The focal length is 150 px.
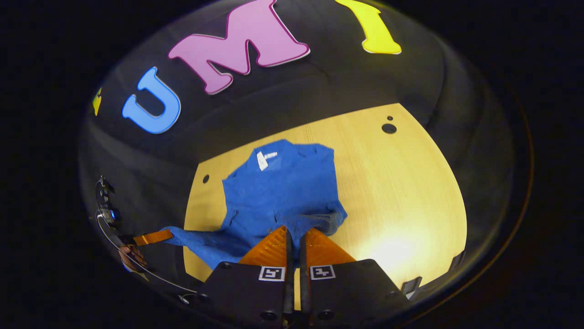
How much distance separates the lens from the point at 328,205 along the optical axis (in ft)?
1.16

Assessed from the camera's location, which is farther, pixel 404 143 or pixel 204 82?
pixel 404 143

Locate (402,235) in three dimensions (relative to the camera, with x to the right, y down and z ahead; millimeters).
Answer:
(260, 181, 238)

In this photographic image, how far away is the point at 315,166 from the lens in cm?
43.7

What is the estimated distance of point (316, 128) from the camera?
1.777ft

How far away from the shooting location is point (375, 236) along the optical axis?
27.0 centimetres

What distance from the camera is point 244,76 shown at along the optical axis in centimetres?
32.4

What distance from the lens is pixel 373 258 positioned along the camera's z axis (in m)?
0.24

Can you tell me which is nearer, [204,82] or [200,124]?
[204,82]

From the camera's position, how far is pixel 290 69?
31.8cm

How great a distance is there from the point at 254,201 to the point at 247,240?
14.4 cm

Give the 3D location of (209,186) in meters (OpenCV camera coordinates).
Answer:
(-0.400, 0.100, 0.615)

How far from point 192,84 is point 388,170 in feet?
2.15

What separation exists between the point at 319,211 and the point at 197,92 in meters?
0.55

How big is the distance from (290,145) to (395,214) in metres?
0.42

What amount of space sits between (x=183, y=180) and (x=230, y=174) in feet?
1.32

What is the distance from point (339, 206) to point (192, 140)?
2.098 ft

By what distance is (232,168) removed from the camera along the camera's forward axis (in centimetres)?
60.3

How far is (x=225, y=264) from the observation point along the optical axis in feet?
0.21

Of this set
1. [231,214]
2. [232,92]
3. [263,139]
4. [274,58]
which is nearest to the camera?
[274,58]

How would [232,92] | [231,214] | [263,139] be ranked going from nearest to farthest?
[232,92] → [231,214] → [263,139]

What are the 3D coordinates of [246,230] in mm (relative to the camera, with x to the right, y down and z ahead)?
(-142, 219, 397)

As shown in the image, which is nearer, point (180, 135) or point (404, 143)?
point (404, 143)
